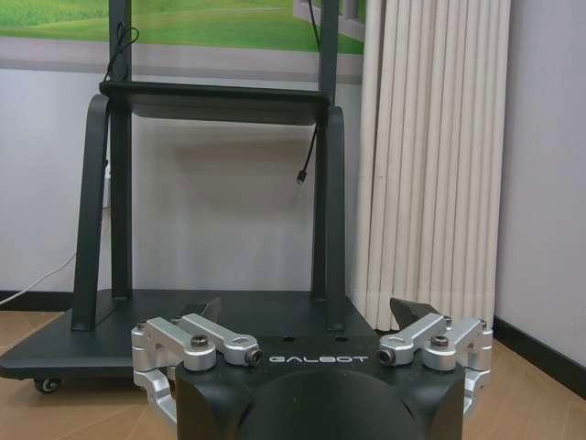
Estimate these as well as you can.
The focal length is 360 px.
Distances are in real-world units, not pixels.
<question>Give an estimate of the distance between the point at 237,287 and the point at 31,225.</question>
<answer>~62.8 centimetres.</answer>
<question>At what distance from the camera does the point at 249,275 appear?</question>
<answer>~108.4 centimetres.</answer>
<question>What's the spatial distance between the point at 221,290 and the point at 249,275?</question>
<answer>~9.4 centimetres.</answer>
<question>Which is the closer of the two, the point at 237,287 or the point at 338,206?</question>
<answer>The point at 338,206.</answer>
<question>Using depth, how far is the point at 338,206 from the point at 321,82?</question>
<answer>~35.5 centimetres.</answer>
